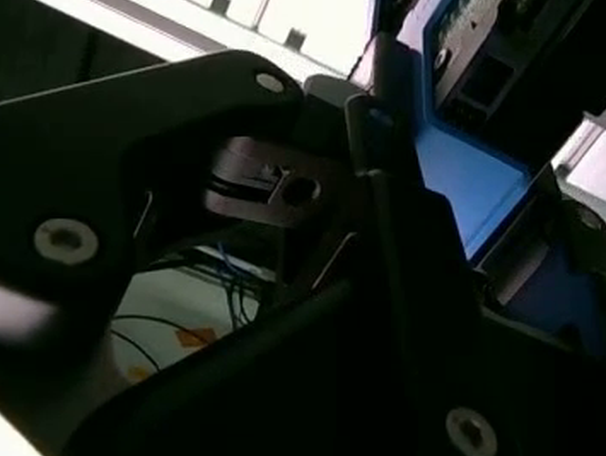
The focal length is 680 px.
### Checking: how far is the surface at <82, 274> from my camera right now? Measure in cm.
approximately 7.1cm

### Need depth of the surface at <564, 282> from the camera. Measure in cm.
approximately 10.6cm

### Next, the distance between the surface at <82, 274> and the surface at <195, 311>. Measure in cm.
approximately 142.3cm

